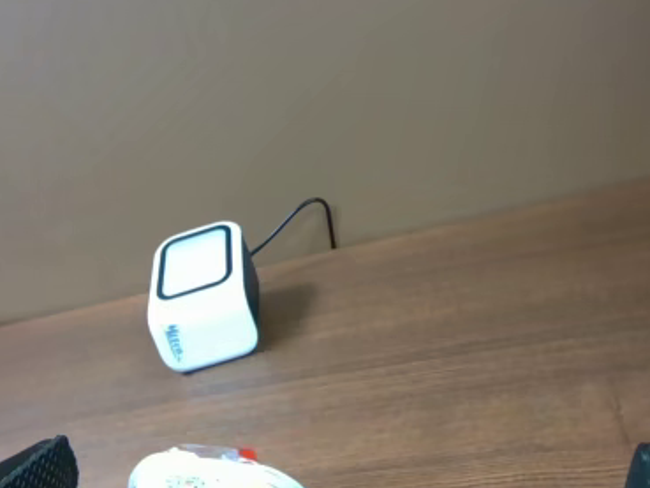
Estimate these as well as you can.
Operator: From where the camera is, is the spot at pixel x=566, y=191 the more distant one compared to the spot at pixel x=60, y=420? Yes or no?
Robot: Yes.
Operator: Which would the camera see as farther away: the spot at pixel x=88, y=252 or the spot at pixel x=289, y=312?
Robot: the spot at pixel x=88, y=252
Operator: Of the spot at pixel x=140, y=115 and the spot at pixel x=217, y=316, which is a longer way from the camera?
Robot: That's the spot at pixel x=140, y=115.
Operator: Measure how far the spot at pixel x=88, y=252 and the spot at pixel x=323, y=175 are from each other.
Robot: About 304 mm apart.
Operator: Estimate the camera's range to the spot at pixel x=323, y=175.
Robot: Roughly 614 mm.
